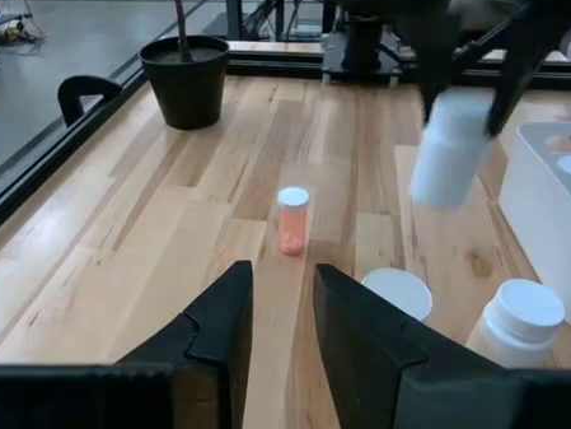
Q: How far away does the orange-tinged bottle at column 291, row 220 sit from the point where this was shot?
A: I'd say 13.9 in.
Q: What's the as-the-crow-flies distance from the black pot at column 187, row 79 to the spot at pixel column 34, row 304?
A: About 12.5 in, straight-line.
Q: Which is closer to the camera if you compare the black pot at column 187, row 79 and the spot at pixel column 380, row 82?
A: Going with the black pot at column 187, row 79.
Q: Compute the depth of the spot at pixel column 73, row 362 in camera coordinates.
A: Depth: 11.5 in.
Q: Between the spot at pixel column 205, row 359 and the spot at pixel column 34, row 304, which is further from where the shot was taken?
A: The spot at pixel column 34, row 304 is further.
